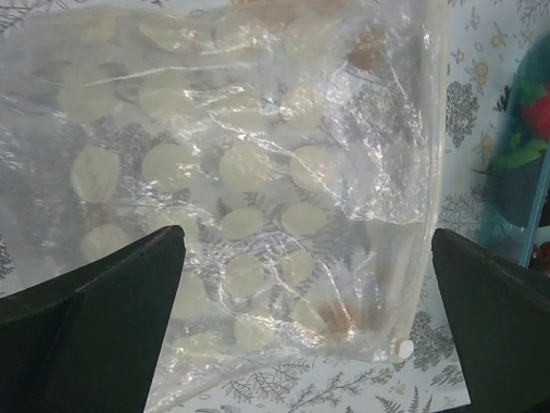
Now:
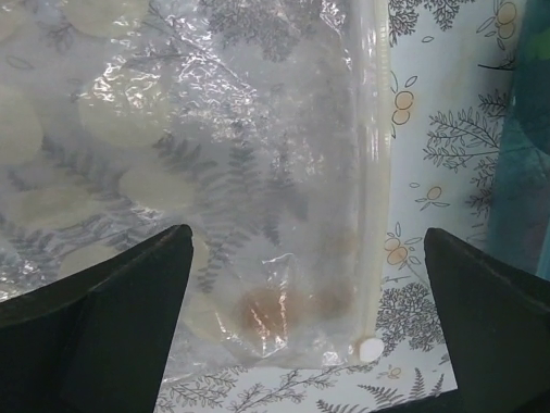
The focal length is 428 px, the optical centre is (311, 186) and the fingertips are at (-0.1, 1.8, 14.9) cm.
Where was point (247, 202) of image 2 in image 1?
[339, 237]
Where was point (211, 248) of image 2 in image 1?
[311, 266]
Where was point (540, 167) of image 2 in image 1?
[502, 235]
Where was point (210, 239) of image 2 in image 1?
[312, 260]
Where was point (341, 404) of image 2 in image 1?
out of view
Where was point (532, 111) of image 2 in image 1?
[500, 198]
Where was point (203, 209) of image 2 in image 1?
[314, 238]
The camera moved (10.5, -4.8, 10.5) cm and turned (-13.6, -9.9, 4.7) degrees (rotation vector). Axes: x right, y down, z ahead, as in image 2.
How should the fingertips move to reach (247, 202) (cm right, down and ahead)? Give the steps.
In image 1: (339, 237)
Lens distortion: small
Without the rotation = (339, 237) rotated by (13.6, 9.9, -4.7) degrees = (415, 129)
Disparity in x = 415 - 247 = 168 px
Pixels from centre = 415 - 311 = 104 px
Depth = (focal length × move right - pixels from centre × move ahead) / disparity = (428 × 10.5 - 104 × 10.5) / 168 = (4494 - 1092) / 168 = 3402 / 168 = 20.2 cm
Right of the camera = (x - centre x) × depth / focal length = (247 - 311) × 20.2 / 428 = -3.0 cm
Down from the camera = (y - centre y) × depth / focal length = (202 - 186) × 20.2 / 428 = 0.8 cm
Offset = (right, down, depth) - fingertips = (-3.0, 0.8, 20.2) - (-0.1, 1.8, 14.9) = (-2.9, -1.0, 5.3) cm
Between the fingers? no
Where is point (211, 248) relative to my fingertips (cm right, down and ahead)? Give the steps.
In image 1: (311, 266)
Lens distortion: small
Without the rotation = (311, 266) rotated by (13.6, 9.9, -4.7) degrees = (388, 160)
Disparity in x = 388 - 211 = 177 px
Pixels from centre = 388 - 311 = 77 px
Depth = (focal length × move right - pixels from centre × move ahead) / disparity = (428 × 10.5 - 77 × 10.5) / 177 = (4494 - 808.5) / 177 = 3685.5 / 177 = 20.8 cm
Right of the camera = (x - centre x) × depth / focal length = (211 - 311) × 20.8 / 428 = -4.9 cm
Down from the camera = (y - centre y) × depth / focal length = (248 - 186) × 20.8 / 428 = 3.0 cm
Offset = (right, down, depth) - fingertips = (-4.9, 3.0, 20.8) - (-0.1, 1.8, 14.9) = (-4.8, 1.2, 5.9) cm
Between the fingers? no
